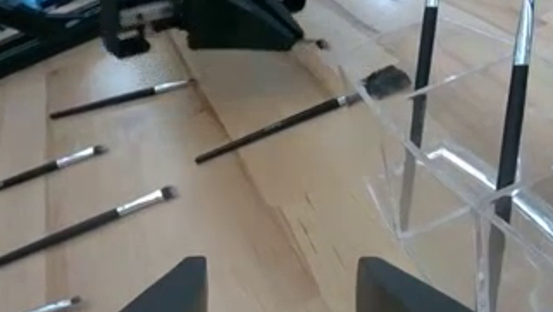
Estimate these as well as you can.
> Compare the surface at <198, 311> with the surface at <0, 250>: which one is closer to the camera?
surface at <198, 311>
> how far between the surface at <54, 59> and the surface at <514, 278>
(in cm) Round it.
53
> What's the range from the camera to the surface at <514, 278>? (in cm) Round it.
25
> Distance from camera to the surface at <538, 16> minus distance to the surface at <484, 112>: what is it? (in cm) Round it.
7
> In terms of depth, which comes first from the camera: the surface at <336, 90> or the surface at <54, 59>?
surface at <336, 90>
